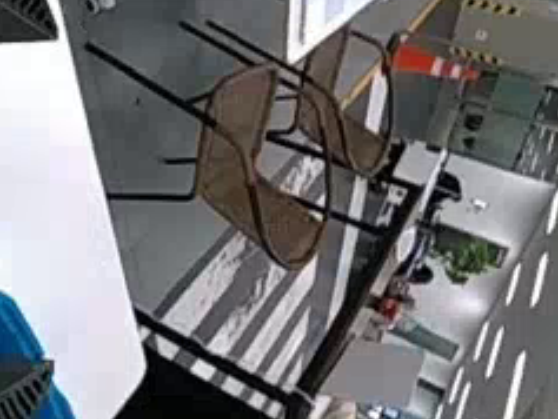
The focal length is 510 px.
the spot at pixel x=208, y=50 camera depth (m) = 2.09
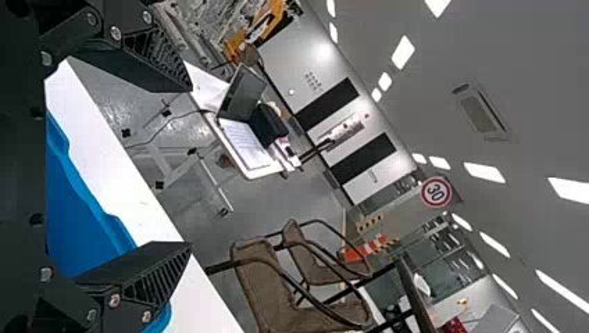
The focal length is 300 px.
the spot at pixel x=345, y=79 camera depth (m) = 8.86
